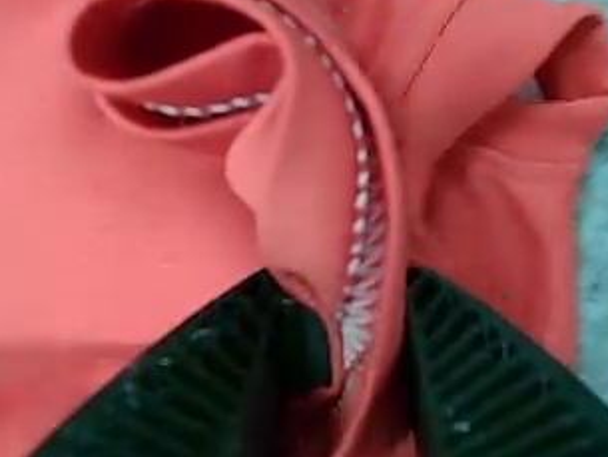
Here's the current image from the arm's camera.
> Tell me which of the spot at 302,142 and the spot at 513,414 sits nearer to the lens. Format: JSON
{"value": "spot at 513,414"}
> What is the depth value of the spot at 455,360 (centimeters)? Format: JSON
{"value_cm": 10.7}
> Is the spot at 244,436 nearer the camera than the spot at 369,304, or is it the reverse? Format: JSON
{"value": "spot at 244,436"}
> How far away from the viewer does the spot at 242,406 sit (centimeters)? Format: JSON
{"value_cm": 10.4}
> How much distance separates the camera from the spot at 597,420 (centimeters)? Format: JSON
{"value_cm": 9.5}
